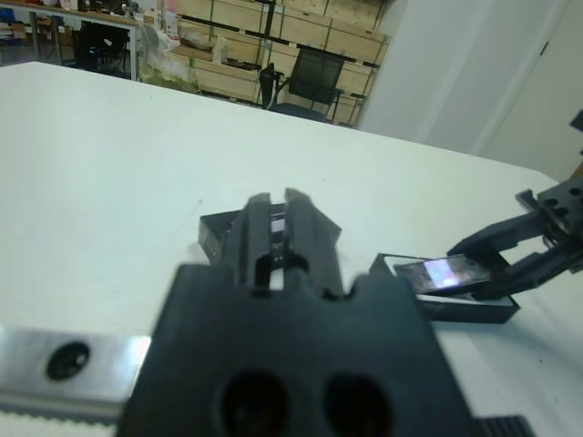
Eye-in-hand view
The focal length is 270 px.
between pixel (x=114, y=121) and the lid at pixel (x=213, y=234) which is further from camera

I think pixel (x=114, y=121).

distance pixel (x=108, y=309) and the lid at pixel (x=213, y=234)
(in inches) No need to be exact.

Looks like 3 in.

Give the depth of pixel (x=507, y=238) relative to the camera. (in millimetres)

Approximately 209 mm.

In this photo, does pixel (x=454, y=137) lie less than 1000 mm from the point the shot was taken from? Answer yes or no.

No.

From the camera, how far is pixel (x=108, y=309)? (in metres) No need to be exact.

Roughly 0.16 m from the viewpoint.

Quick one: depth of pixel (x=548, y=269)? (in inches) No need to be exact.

Around 7 in.

